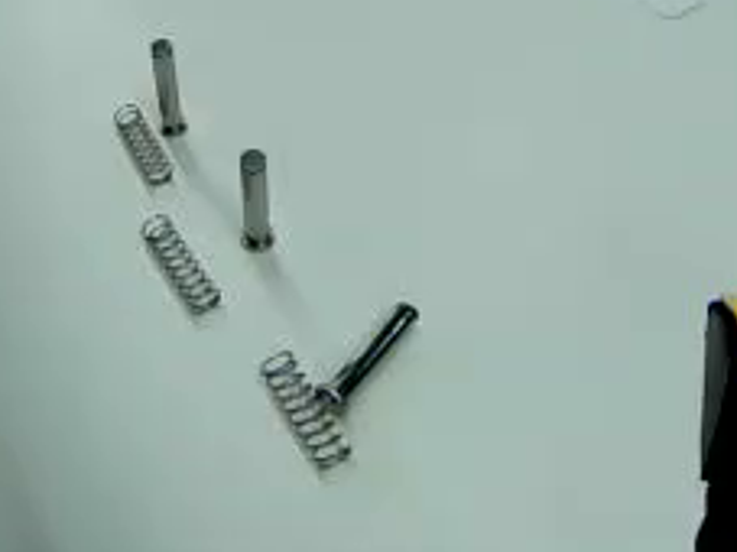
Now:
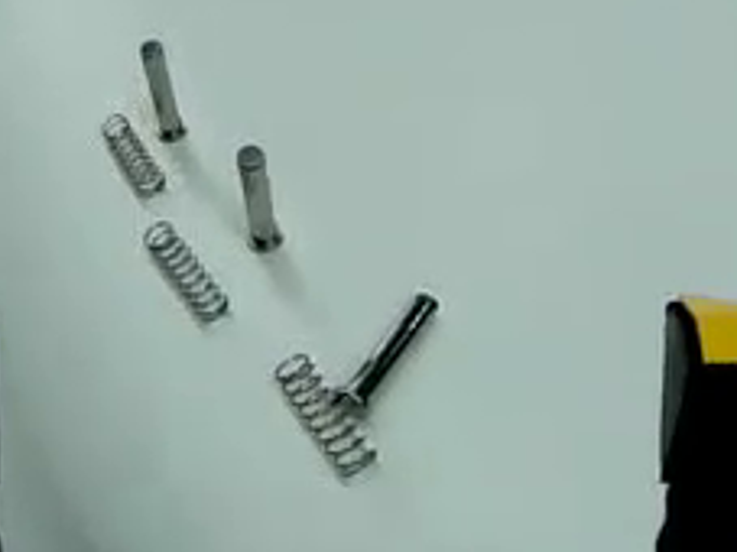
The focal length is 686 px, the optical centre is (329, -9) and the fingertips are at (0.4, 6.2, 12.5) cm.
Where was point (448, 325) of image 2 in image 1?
[426, 333]
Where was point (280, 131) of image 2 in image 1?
[278, 132]
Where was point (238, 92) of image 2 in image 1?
[240, 94]
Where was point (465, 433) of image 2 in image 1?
[438, 437]
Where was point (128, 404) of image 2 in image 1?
[118, 389]
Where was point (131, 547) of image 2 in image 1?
[115, 527]
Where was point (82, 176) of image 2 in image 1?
[83, 165]
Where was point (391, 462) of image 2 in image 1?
[366, 460]
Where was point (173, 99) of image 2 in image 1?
[177, 96]
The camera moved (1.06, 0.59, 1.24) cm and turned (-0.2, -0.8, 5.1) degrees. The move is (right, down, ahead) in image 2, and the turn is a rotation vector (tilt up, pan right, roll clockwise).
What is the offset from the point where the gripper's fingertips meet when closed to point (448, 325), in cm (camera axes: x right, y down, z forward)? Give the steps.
Match in image 1: (426, 333)
Lens distortion: too large to triangulate
Depth ≈ 25.7 cm
Right of the camera ≈ 4.9 cm
Down from the camera ≈ 13.8 cm
Offset = (right, down, depth) - fingertips = (4.9, 13.8, 25.7) - (0.4, 6.2, 12.5) = (4.5, 7.6, 13.2) cm
Would closing now pinch that exact spot? no
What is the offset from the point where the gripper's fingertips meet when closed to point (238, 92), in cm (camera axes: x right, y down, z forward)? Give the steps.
Match in image 1: (240, 94)
Lens distortion: small
With the camera's turn undone = (240, 94) rotated by (0.2, 0.8, -5.1) degrees = (259, 98)
Disparity in x = 259 - 238 = 21 px
Pixels from centre = 259 - 329 = -70 px
Depth = (focal length × move right - pixels from centre × move ahead) / disparity = (686 × 1.06 - (-70) × 1.24) / 21 = (727.16 - (-86.8)) / 21 = 813.96 / 21 = 38.8 cm
Right of the camera = (x - centre x) × depth / focal length = (238 - 329) × 38.8 / 686 = -5.1 cm
Down from the camera = (y - centre y) × depth / focal length = (92 - (-9)) × 38.8 / 686 = 5.7 cm
Offset = (right, down, depth) - fingertips = (-5.1, 5.7, 38.8) - (0.4, 6.2, 12.5) = (-5.5, -0.5, 26.3) cm
Would closing now pinch that exact spot? no
